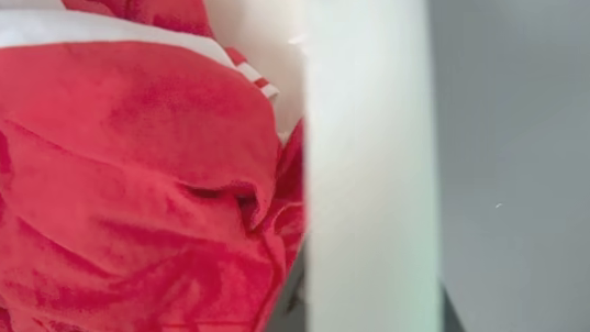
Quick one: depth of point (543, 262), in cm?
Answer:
33.1 cm, roughly.
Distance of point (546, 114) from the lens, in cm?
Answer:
Around 32.4 cm.
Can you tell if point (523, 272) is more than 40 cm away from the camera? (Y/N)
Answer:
N
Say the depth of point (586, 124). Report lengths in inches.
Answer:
It's about 12.6 in away.
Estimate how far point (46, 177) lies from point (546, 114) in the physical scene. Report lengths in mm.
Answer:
~276 mm
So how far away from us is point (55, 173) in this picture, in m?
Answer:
Somewhere near 0.195 m.
